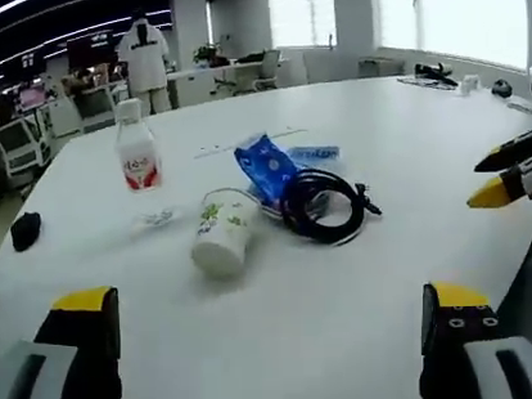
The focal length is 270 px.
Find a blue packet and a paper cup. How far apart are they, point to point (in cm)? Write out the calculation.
Blue packet: at (260, 158), depth ≈ 39.1 cm
Paper cup: at (229, 211), depth ≈ 27.9 cm
Gap across the image ≈ 6.6 cm
Depth gap = 39.1 − 27.9 = 11.2 cm
Distance = √(gap across the image² + depth gap²) = √(6.6² + 11.2²) = 13.0 cm
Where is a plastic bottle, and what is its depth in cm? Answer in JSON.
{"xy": [138, 153], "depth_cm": 30.9}
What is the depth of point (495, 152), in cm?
24.3
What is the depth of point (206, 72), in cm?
316.6
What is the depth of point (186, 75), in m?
3.023
